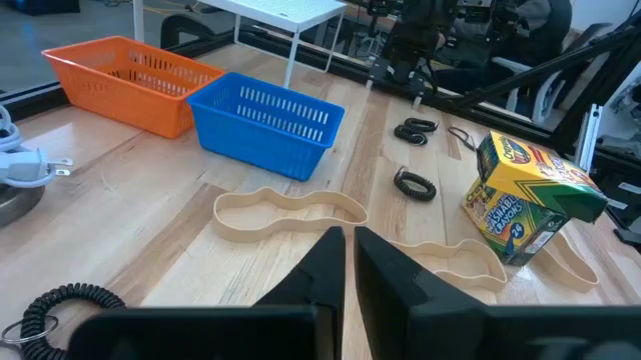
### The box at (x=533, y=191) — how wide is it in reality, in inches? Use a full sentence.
The real-world width of the box at (x=533, y=191) is close to 4.2 in.

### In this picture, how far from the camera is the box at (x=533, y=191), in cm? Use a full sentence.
The box at (x=533, y=191) appears at a camera distance of 29.0 cm.

